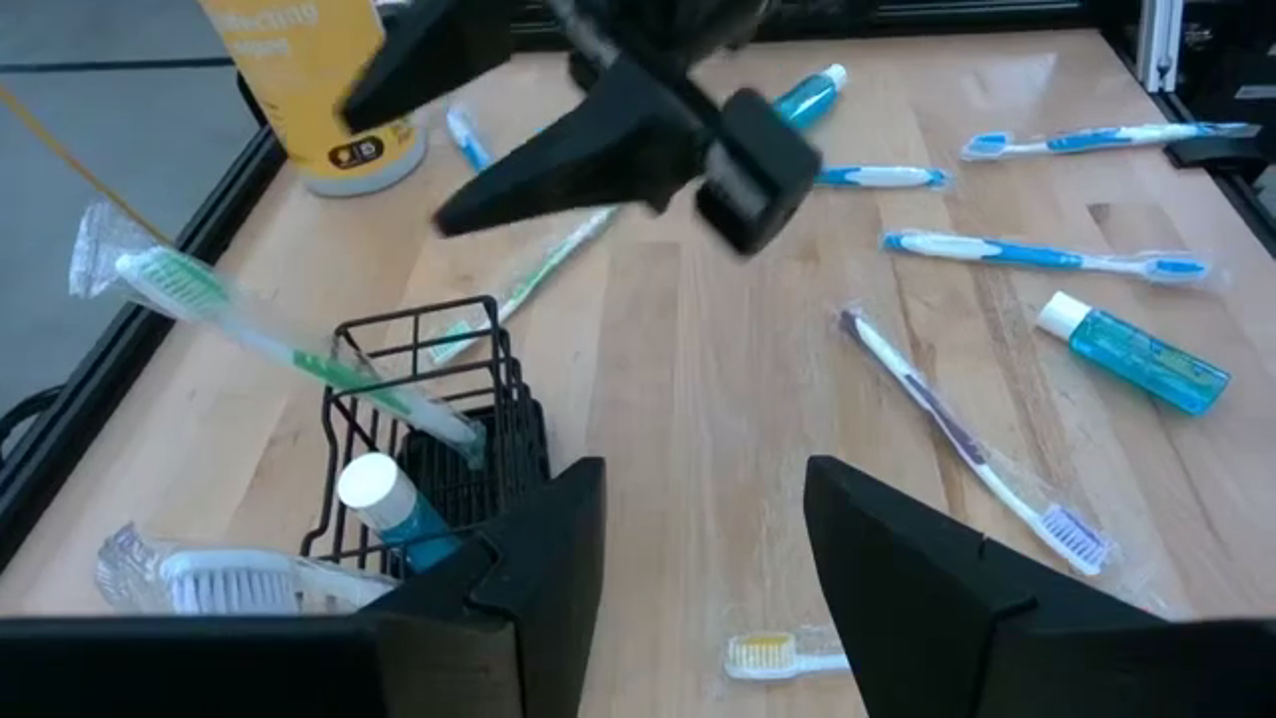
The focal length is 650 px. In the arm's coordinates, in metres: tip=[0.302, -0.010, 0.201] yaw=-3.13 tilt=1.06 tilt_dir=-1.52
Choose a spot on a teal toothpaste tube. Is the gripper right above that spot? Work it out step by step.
Teal toothpaste tube: pixel (389, 505)
Where the gripper would land: below the image
Error right in the image: about -0.111 m
Error up in the image: about 0.058 m
Image right, in the arm's axes = (cos(yaw), sin(yaw)) = (cos(-3.13), sin(-3.13)) = (-1.000, -0.012)
Image up, in the arm's axes = (-sin(yaw), cos(yaw)) = (0.012, -1.000)
Move = error right * image right + error up * image up = -0.111 * (-1.000, -0.012) + 0.058 * (0.012, -1.000) = (0.112, -0.057) m
Target = tip + move = (0.302, -0.010) + (0.112, -0.057) = (0.414, -0.067) m
Distance to move = sqrt(0.112^2 + (-0.057)^2) = 0.126 m
Lined up (within 0.02 m)? 0.126 >= 0.02, so no
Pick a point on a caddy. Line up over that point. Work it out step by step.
Caddy: pixel (431, 431)
Where the gripper would land: below the image
Error right in the image: about -0.126 m
Error up in the image: about 0.124 m
Image right, in the arm's axes = (cos(yaw), sin(yaw)) = (cos(-3.13), sin(-3.13)) = (-1.000, -0.012)
Image up, in the arm's axes = (-sin(yaw), cos(yaw)) = (0.012, -1.000)
Move = error right * image right + error up * image up = -0.126 * (-1.000, -0.012) + 0.124 * (0.012, -1.000) = (0.127, -0.122) m
Target = tip + move = (0.302, -0.010) + (0.127, -0.122) = (0.429, -0.132) m
Distance to move = sqrt(0.127^2 + (-0.122)^2) = 0.176 m
Lined up before moving (within 0.02 m)? 0.176 >= 0.02, so no
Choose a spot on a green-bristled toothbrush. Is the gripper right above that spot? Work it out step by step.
Green-bristled toothbrush: pixel (280, 342)
Where the gripper would land: below the image
Error right in the image: about -0.152 m
Error up in the image: about 0.106 m
Image right, in the arm's axes = (cos(yaw), sin(yaw)) = (cos(-3.13), sin(-3.13)) = (-1.000, -0.012)
Image up, in the arm's axes = (-sin(yaw), cos(yaw)) = (0.012, -1.000)
Move = error right * image right + error up * image up = -0.152 * (-1.000, -0.012) + 0.106 * (0.012, -1.000) = (0.153, -0.104) m
Target = tip + move = (0.302, -0.010) + (0.153, -0.104) = (0.455, -0.114) m
Distance to move = sqrt(0.153^2 + (-0.104)^2) = 0.185 m
Lined up (within 0.02 m)? 0.185 >= 0.02, so no
